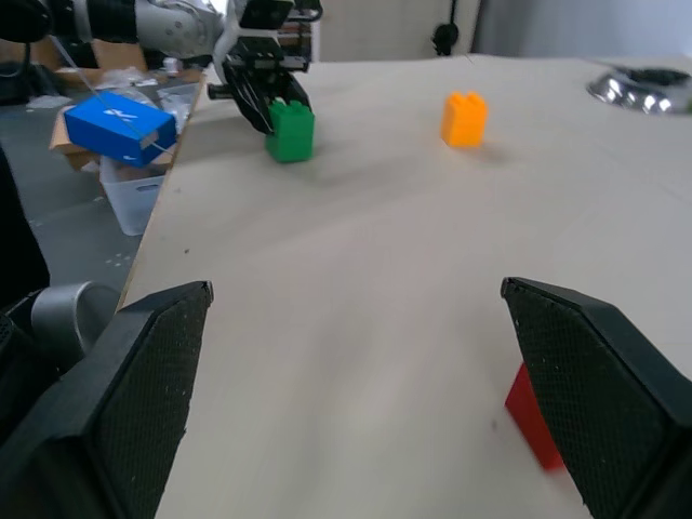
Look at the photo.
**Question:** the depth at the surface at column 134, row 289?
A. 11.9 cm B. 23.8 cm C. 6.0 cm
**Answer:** B

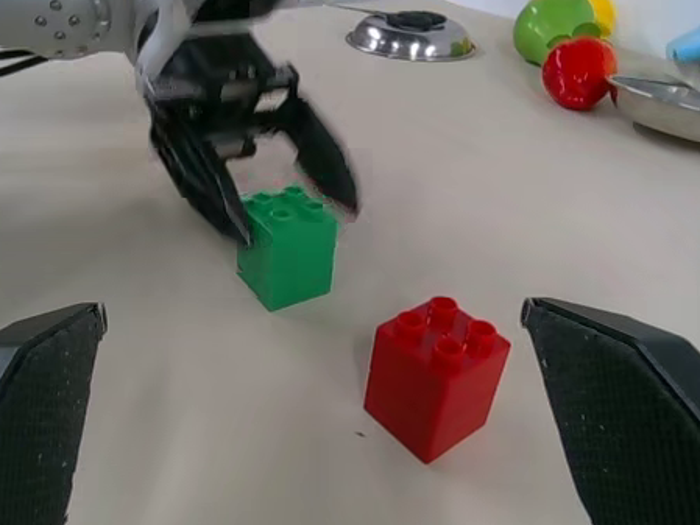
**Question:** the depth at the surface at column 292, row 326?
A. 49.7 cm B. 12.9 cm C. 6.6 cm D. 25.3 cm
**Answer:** D

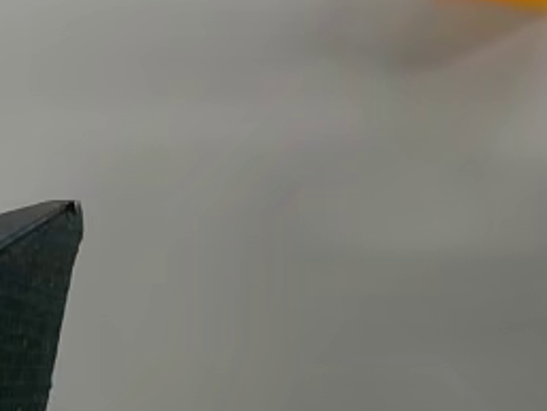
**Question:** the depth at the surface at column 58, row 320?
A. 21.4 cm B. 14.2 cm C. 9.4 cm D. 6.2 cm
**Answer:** C

